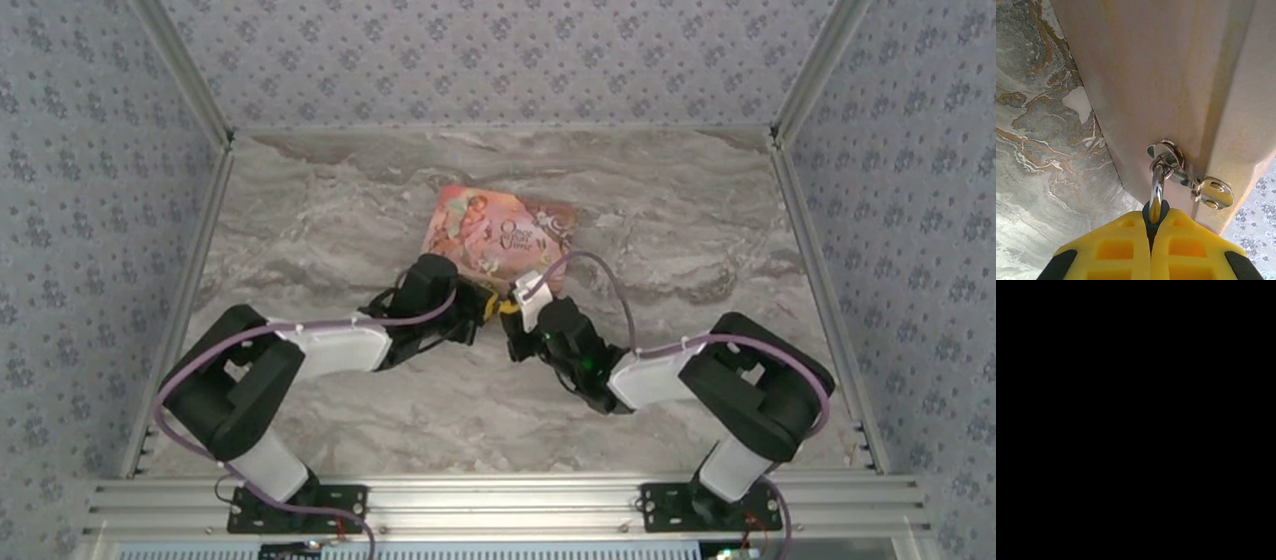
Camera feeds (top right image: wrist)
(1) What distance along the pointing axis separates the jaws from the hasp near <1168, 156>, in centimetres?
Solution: ~1.5 centimetres
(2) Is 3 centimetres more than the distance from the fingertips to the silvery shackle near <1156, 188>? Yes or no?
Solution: Yes
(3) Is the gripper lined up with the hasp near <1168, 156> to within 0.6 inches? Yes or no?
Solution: No
